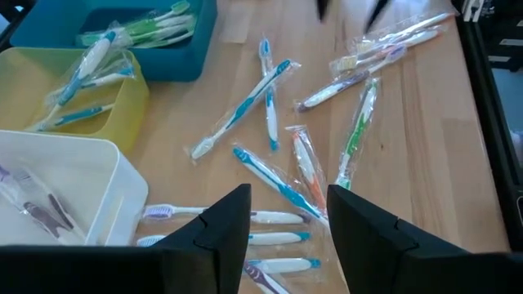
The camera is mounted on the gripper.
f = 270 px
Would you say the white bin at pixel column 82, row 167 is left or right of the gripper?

left

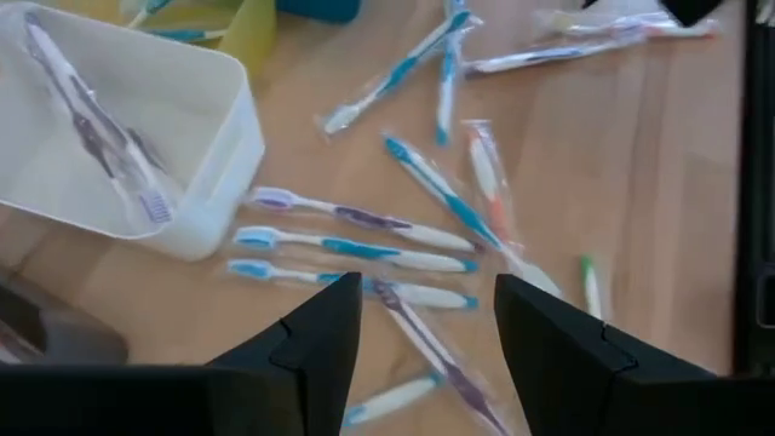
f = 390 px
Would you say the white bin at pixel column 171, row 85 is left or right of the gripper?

left

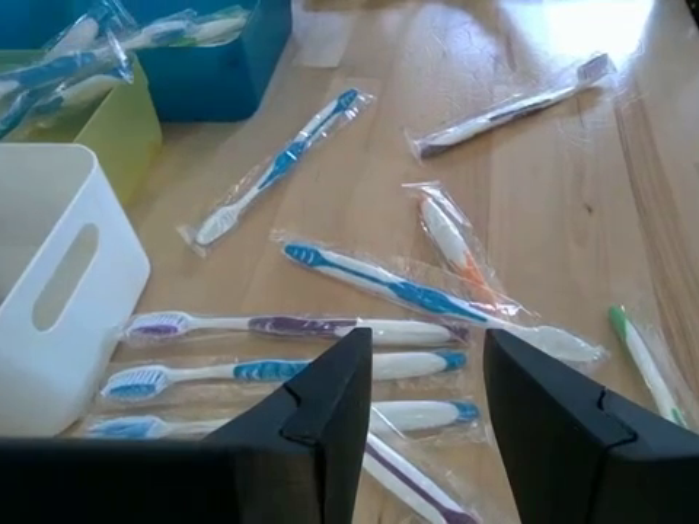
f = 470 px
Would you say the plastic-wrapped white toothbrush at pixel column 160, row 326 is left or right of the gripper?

left

